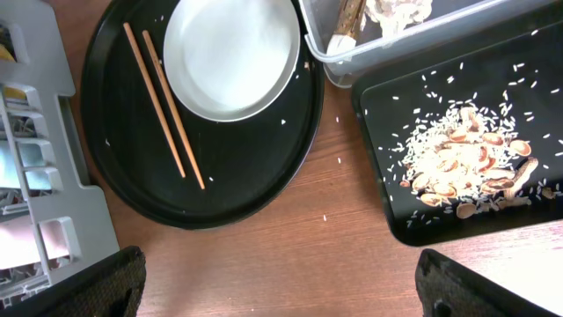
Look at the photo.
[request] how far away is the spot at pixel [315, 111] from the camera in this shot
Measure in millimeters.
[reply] 342 millimeters
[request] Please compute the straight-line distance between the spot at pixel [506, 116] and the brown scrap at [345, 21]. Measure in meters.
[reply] 0.200 meters
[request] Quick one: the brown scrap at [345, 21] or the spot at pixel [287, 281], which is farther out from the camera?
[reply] the spot at pixel [287, 281]
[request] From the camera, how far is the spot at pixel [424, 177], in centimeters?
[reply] 32.2 centimeters
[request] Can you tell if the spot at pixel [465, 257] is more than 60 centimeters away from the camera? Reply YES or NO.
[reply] NO
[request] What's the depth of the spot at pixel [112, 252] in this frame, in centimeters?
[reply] 42.9 centimeters
